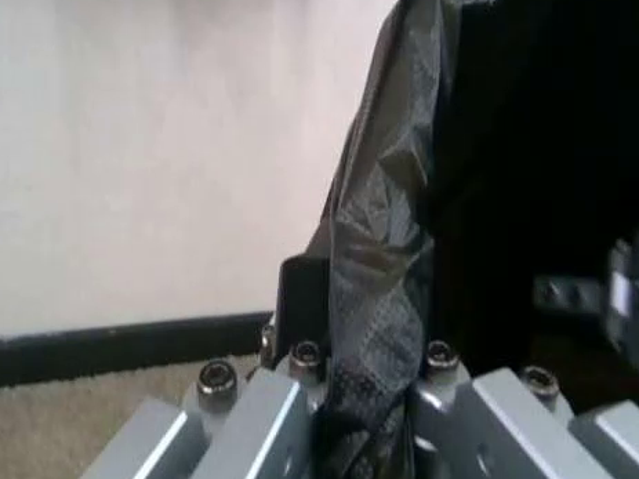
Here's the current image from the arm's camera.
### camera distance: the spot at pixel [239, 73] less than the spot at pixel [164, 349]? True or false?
true

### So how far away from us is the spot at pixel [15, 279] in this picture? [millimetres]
439

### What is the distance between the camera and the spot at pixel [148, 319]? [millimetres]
533

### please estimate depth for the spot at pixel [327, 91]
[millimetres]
501

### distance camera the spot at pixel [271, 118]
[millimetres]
489

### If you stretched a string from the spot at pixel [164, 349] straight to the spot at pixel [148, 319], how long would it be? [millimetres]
40

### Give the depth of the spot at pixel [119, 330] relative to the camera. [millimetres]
517

